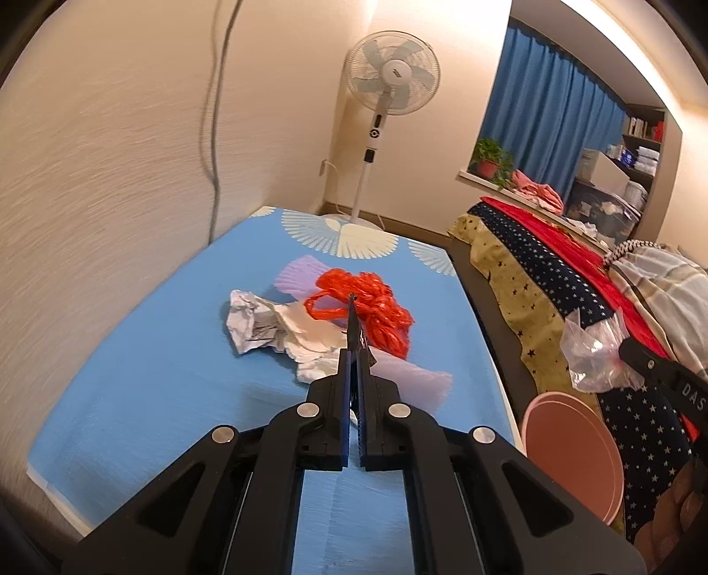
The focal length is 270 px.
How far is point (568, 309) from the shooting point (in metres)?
0.439

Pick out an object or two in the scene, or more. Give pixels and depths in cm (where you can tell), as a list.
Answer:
- red plastic bag (376,305): 28.9 cm
- black snack wrapper (354,323): 15.2 cm
- crumpled bag (593,354)

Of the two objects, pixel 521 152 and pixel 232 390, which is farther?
pixel 521 152

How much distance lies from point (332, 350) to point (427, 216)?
1.466 m

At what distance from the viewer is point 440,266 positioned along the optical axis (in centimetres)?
54.6

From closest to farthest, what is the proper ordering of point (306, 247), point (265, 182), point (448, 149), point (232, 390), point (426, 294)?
point (232, 390)
point (426, 294)
point (306, 247)
point (265, 182)
point (448, 149)

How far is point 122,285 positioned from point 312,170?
94.0cm

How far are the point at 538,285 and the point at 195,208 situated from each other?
2.375ft

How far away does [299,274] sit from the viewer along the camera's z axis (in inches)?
13.15

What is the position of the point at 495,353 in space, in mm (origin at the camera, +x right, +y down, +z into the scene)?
(412, 186, 708)

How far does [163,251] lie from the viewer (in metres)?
0.285

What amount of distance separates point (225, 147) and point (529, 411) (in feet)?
1.889

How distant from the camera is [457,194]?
1.493 metres

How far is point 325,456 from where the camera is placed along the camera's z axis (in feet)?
0.210

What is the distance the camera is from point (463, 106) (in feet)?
3.901

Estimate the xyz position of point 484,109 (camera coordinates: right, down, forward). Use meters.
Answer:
(0.743, -1.026, 1.182)

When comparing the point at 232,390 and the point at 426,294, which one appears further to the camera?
the point at 426,294

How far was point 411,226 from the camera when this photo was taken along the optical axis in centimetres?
162.0
